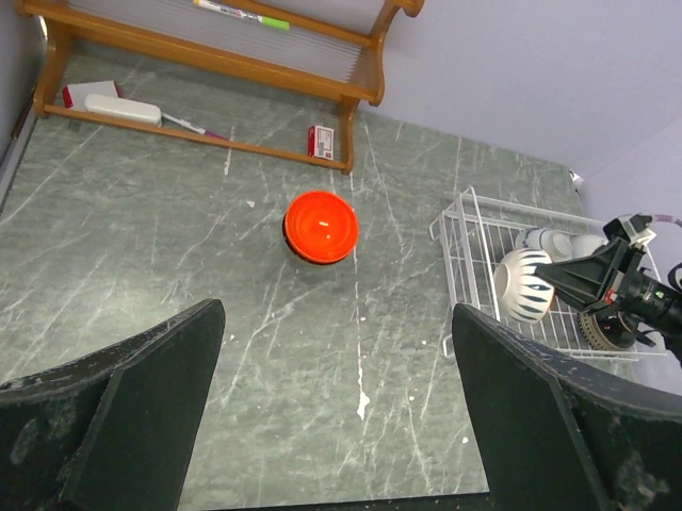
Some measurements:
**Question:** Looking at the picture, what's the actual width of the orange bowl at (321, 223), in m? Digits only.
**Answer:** 0.113

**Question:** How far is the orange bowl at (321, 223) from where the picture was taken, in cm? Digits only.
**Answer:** 64.3

